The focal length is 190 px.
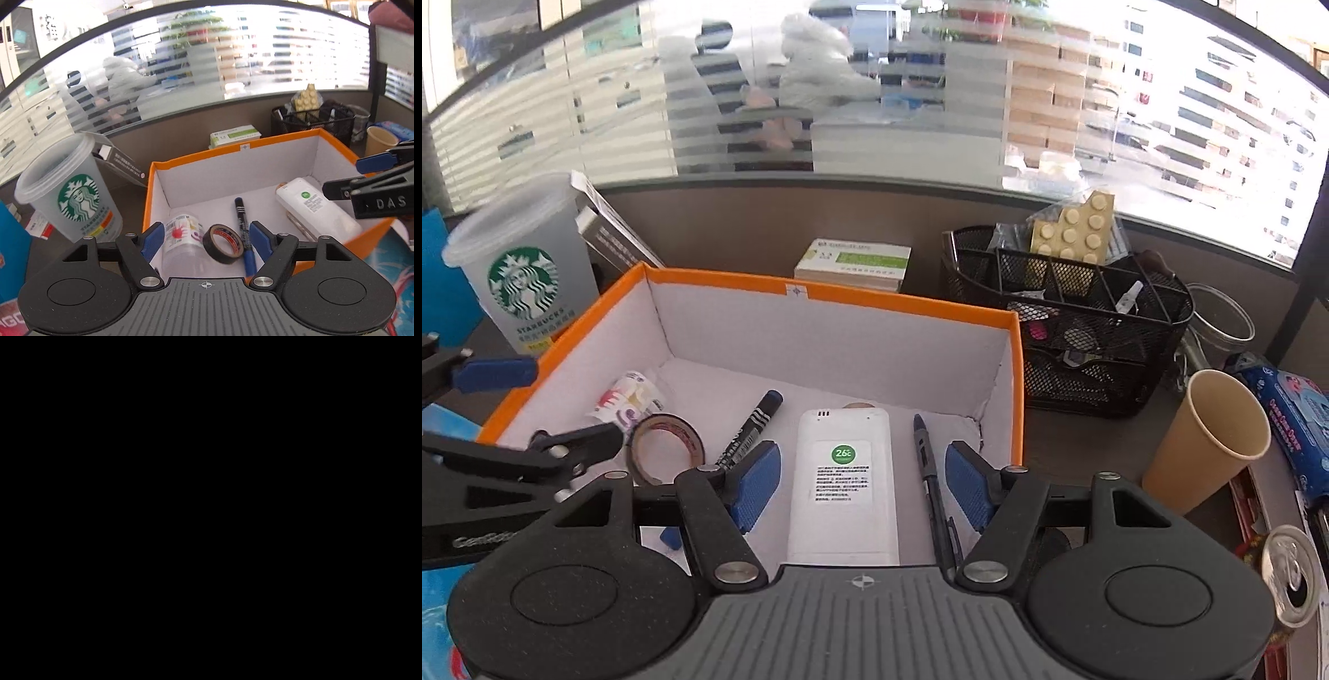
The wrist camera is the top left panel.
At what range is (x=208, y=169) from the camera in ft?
0.980

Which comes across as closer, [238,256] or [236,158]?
[238,256]

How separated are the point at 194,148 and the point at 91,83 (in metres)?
0.259

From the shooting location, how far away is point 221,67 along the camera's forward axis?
32.7cm

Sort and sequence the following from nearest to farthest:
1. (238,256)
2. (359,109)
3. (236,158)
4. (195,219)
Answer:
(238,256)
(195,219)
(236,158)
(359,109)

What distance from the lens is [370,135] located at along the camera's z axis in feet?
0.892

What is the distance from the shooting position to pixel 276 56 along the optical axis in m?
0.325

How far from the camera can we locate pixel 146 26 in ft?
0.825

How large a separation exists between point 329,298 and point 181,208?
12.18 inches

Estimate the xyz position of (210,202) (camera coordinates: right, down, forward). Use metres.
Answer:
(0.006, 0.042, 0.339)

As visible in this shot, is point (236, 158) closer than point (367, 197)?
No

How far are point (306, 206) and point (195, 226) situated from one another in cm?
14.8

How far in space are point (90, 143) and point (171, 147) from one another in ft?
0.609

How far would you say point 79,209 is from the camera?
22.9cm

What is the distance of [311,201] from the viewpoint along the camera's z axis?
22.8 cm

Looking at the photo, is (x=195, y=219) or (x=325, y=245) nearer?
(x=325, y=245)

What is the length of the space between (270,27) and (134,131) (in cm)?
35.2

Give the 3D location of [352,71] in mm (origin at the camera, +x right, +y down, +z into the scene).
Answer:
(398, -295, 357)

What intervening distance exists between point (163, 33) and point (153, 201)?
0.953ft

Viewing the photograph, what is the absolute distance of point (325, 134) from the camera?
272mm

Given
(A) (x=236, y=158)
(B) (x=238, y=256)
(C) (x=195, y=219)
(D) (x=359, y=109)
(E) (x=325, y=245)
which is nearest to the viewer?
(E) (x=325, y=245)

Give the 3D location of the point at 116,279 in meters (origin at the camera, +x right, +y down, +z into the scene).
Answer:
(-0.033, 0.036, 0.057)

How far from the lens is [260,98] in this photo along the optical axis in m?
0.372
